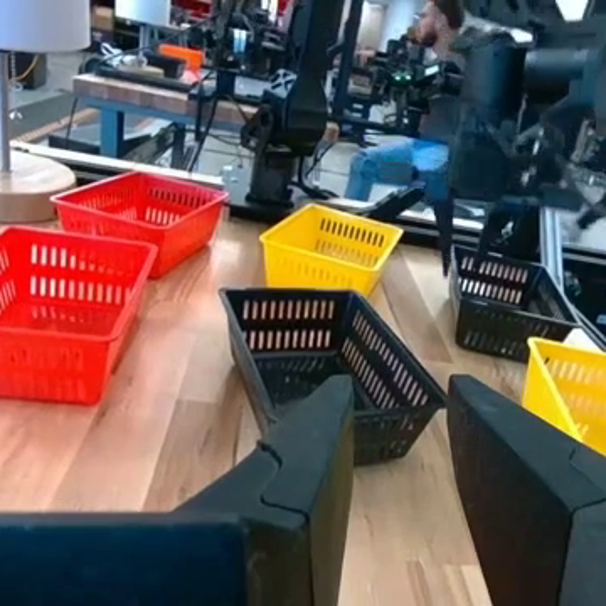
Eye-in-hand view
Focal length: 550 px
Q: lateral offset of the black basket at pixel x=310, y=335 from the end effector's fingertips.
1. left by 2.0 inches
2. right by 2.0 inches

1

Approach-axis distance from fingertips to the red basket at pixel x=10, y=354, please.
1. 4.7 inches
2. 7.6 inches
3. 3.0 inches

2

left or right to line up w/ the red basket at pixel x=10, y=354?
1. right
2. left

2

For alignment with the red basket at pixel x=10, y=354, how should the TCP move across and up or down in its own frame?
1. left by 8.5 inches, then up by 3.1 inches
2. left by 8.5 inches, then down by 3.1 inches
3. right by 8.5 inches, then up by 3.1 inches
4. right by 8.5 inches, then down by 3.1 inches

2

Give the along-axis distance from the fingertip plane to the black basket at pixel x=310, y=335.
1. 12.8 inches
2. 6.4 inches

1

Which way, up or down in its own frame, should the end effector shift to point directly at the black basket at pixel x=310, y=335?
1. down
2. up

1

